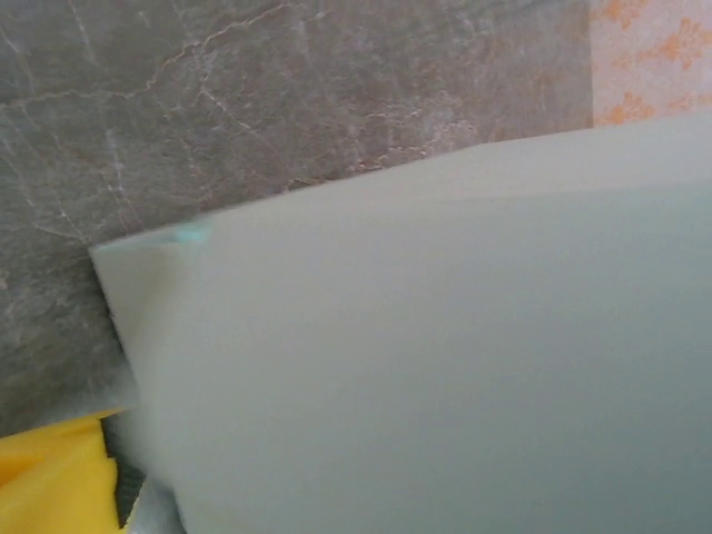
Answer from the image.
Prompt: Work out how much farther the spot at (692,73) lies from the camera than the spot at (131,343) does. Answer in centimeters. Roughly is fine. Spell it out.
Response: Forty-three centimetres

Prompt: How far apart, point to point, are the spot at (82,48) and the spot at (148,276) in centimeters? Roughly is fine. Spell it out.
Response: Six centimetres

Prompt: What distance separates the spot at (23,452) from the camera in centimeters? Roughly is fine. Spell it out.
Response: Seven centimetres

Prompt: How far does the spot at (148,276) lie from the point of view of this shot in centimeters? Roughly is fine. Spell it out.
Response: Eleven centimetres

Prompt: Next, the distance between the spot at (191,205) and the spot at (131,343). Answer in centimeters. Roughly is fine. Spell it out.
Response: Four centimetres

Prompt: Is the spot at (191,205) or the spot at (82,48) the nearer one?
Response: The spot at (82,48)

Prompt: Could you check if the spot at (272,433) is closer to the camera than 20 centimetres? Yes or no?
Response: Yes

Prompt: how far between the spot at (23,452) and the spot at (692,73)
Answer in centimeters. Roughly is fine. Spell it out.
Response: Seventy-two centimetres

